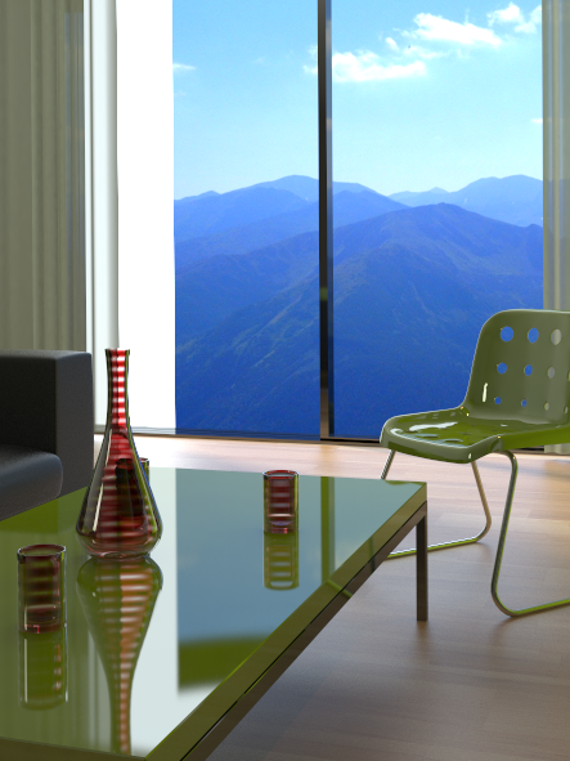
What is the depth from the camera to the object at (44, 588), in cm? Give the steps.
Edge pixels: (41, 543), (42, 632)
True span across the view ≈ 13.9 cm
Span in the image = √((42 - 41)² + (632 - 543)²) = 89 px
Focal length ≈ 1140 px
Distance = focal length · true span / span in the image = 1140 · 13.9 / 89 = 178.0 cm
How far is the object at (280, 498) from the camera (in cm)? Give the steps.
Edge pixels: (280, 469), (280, 534)
True span across the view ≈ 13.7 cm
Span in the image = 534 - 469 = 65 px
Distance = focal length · true span / span in the image = 1140 · 13.7 / 65 = 240.3 cm
